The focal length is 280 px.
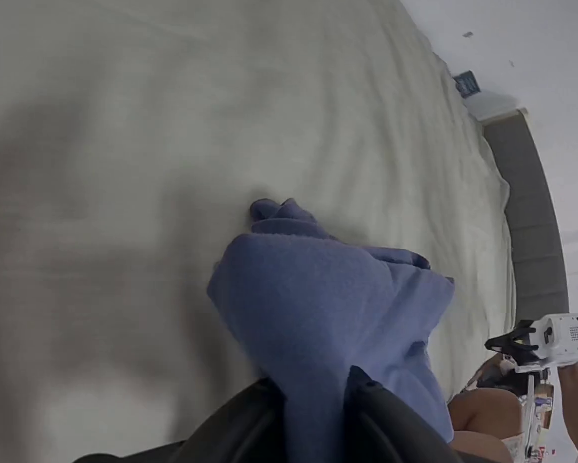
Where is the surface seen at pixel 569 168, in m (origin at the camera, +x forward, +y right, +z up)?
(1.589, 2.384, 0.606)

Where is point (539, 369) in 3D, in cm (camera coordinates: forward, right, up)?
(35.0, 47.1, -26.0)

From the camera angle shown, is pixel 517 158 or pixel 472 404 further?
pixel 517 158

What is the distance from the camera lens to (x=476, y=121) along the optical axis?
4.020 feet

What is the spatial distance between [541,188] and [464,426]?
1.155 m

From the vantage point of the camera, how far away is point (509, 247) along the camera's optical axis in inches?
40.19

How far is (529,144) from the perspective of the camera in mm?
1058

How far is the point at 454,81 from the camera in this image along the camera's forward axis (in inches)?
43.37

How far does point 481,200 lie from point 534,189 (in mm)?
595

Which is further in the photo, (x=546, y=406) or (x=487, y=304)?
(x=546, y=406)

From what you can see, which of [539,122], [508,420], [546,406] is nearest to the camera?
[508,420]

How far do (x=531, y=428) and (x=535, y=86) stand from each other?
5.697 ft

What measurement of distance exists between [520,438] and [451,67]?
1454 mm

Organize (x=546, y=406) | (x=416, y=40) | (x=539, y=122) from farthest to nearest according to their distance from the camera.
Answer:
(x=539, y=122) → (x=546, y=406) → (x=416, y=40)

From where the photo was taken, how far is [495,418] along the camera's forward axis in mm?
471

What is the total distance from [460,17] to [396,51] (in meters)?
0.751

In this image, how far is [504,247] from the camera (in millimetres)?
1005

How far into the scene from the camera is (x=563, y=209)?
237.8 centimetres

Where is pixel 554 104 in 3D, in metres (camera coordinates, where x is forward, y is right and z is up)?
(1.030, 1.483, 0.781)

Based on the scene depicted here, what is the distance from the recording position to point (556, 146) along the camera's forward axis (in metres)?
1.379

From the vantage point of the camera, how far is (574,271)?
329.4 centimetres

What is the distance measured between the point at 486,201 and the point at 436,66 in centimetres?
51.8

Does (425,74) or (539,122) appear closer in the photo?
(425,74)
